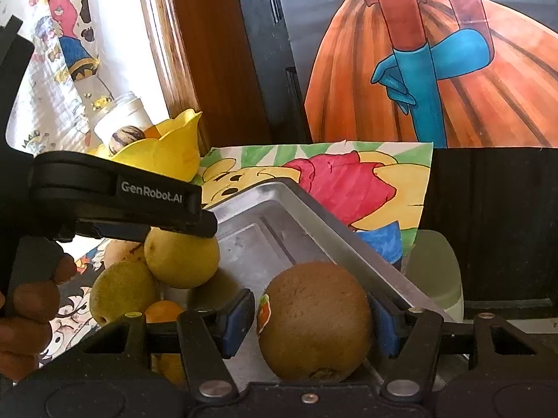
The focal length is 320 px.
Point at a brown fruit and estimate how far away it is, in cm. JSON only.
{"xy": [314, 323], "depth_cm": 10.9}
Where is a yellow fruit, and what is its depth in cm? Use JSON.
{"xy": [181, 261], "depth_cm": 20.3}
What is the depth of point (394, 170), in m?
0.36
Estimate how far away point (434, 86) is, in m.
0.57
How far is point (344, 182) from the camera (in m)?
0.37
